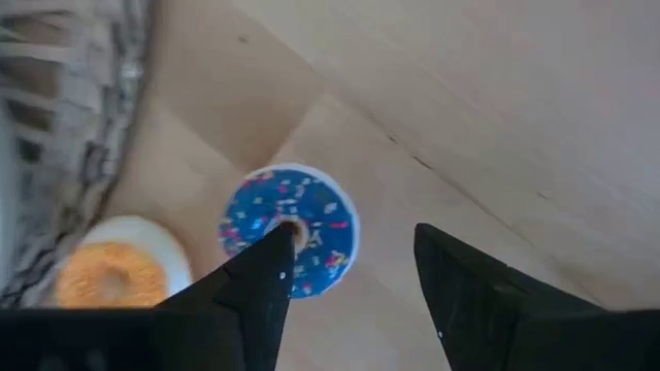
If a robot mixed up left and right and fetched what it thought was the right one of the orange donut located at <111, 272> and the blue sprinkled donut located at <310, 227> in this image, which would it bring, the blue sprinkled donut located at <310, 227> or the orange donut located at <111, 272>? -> the orange donut
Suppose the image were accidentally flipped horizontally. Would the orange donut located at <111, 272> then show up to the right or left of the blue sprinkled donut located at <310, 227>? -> right
